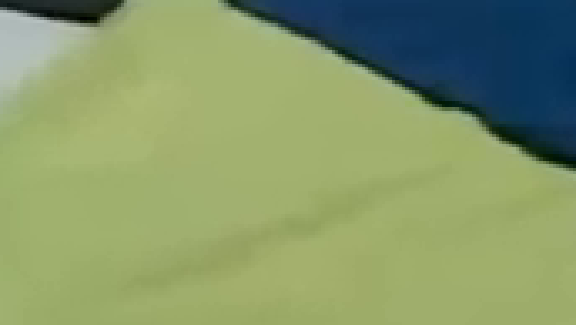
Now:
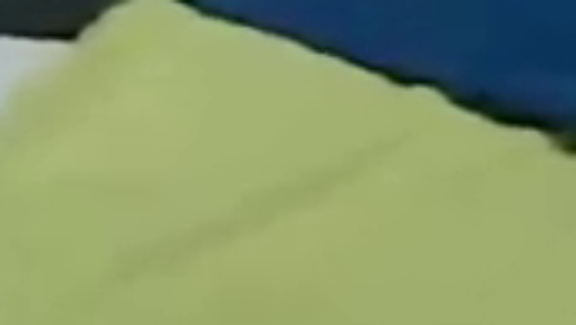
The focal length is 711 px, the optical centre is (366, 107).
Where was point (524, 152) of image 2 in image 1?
[558, 191]
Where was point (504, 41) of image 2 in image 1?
[544, 67]
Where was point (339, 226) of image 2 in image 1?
[367, 255]
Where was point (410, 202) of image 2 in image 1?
[440, 236]
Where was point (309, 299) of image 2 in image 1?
out of view
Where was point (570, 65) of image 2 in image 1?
out of view
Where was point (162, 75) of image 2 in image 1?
[188, 73]
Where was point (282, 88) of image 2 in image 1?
[313, 98]
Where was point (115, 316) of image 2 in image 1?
out of view
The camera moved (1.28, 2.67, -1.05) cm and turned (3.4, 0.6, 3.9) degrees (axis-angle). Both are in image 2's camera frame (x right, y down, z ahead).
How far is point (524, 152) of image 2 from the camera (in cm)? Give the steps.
In image 1: (558, 191)
Lens distortion: too large to triangulate
Depth by eye ≈ 29.5 cm
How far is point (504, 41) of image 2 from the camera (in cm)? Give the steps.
In image 1: (544, 67)
Lens distortion: small
With the camera's turn undone = (544, 67) rotated by (-3.4, -0.6, -3.9) degrees = (534, 98)
Parallax in y = 98 - 41 = 57 px
Pixels from centre = 98 - 107 = -9 px
Depth = (focal length · move down - pixels from centre · move ahead) / parallax = (711 · 2.67 - (-9) · (-1.05)) / 57 = (1898.37 - 9.45) / 57 = 1888.92 / 57 = 33.1 cm
